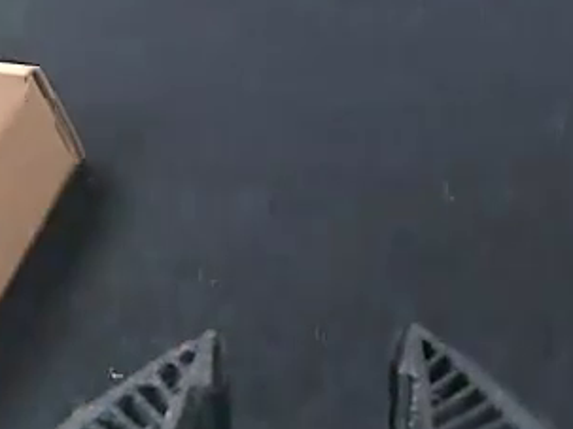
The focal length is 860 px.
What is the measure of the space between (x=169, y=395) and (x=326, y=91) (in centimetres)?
22.0

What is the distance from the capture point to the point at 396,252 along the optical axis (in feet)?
0.914

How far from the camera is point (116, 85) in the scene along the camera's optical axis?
0.347 meters

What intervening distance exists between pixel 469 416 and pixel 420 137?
0.204m

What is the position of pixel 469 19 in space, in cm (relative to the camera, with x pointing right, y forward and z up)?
(7.1, 33.0, 7.5)

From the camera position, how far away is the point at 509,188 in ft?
0.932

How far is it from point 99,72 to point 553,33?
0.593 feet

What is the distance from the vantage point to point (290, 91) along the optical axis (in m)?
0.328

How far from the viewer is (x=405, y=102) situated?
0.313 m

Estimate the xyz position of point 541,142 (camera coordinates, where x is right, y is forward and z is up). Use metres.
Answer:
(0.087, 0.292, 0.025)

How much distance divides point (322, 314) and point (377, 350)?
2.2cm

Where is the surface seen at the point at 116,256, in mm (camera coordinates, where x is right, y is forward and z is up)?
(-60, 300, -15)

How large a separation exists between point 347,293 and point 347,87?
89mm

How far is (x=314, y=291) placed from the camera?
0.276m

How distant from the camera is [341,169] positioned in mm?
302

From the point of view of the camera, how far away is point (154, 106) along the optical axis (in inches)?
13.25

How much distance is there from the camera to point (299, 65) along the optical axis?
1.097ft

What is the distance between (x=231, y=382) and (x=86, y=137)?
125mm
